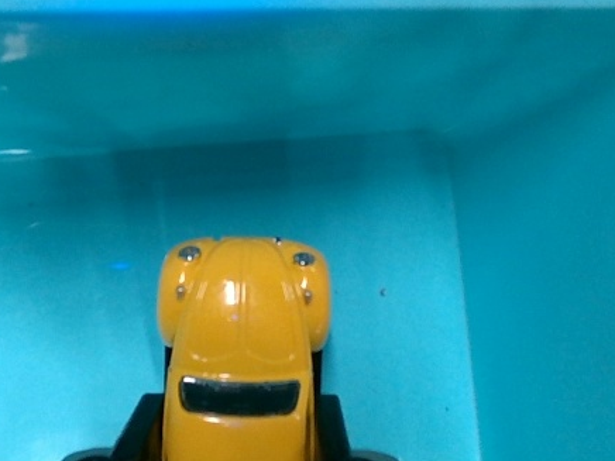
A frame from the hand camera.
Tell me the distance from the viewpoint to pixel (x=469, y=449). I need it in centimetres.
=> 23.4 centimetres.
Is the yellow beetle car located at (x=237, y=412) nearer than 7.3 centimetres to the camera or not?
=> No.
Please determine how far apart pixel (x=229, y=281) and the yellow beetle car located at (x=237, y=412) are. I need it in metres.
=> 0.034 metres.
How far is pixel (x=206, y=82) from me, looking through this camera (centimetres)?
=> 15.4 centimetres.
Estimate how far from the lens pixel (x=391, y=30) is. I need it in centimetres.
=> 13.3 centimetres.
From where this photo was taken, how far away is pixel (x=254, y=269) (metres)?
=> 0.151 metres.
